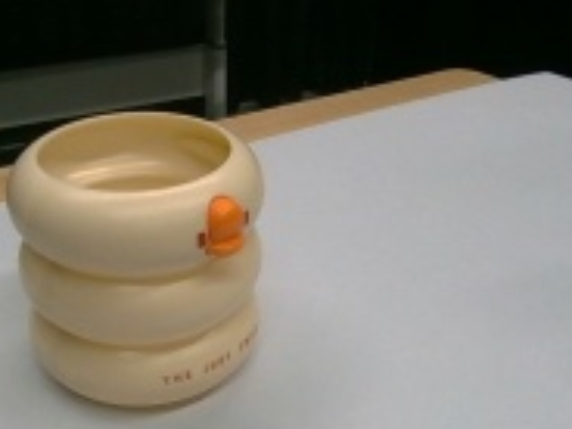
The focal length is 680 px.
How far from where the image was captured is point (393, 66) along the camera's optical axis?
1630mm

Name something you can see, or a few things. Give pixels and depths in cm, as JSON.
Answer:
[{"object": "cup", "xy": [138, 256], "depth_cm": 23.3}]

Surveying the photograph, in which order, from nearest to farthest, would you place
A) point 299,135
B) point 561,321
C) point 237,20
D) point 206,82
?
point 561,321 < point 299,135 < point 206,82 < point 237,20

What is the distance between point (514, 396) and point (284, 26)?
220.6 centimetres

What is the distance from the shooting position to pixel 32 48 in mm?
1689

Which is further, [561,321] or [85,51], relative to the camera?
[85,51]

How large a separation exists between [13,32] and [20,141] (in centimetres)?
28.1

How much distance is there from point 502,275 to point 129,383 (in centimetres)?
21.9

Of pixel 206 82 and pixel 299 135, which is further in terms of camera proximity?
pixel 206 82

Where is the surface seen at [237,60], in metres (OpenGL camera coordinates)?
(-0.171, 0.528, -2.317)

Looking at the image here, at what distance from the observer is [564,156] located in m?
0.533

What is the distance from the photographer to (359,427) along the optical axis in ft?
0.903

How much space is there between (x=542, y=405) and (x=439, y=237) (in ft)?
0.448

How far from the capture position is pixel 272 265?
0.377 metres

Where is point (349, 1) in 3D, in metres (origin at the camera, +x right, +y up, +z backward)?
(0.224, 0.775, -2.502)

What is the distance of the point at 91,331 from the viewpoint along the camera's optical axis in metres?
0.249

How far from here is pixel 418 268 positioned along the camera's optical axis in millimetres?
382

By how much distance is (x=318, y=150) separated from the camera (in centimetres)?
52.1
